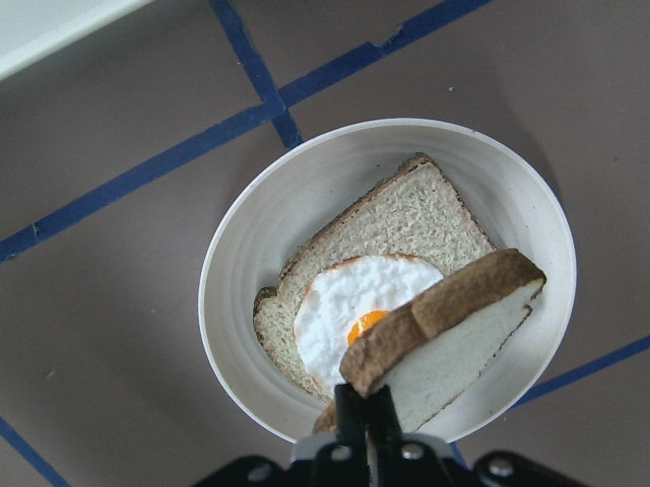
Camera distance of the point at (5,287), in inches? around 10.0 inches
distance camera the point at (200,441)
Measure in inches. around 11.9 inches
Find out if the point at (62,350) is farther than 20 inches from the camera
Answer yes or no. no
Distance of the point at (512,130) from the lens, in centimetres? around 24.5 centimetres
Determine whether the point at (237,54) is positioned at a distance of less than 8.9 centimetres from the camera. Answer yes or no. no
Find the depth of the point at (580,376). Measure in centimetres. around 30.9 centimetres
